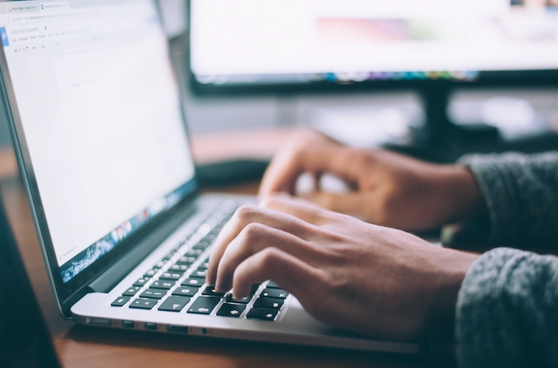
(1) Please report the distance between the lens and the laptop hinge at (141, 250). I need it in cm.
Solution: 49.1 cm
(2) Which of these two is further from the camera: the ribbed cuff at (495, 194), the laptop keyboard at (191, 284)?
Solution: The ribbed cuff
